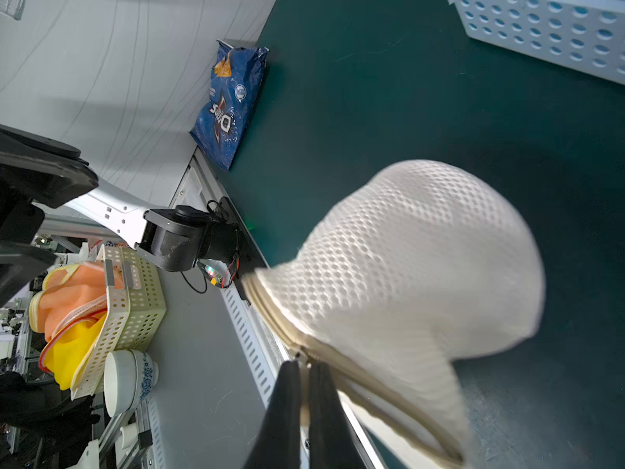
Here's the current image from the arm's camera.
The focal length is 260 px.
**Question:** How far away does point (449,153) sit from the point where this was shot?
**Answer:** 27.9 centimetres

**Question:** Is point (441,118) in front of point (553,259), as seen from the camera? (yes/no)
**Answer:** no

**Question:** From the camera's point of view, which is nearer: point (259,362) or point (107,77)?
**Answer:** point (259,362)

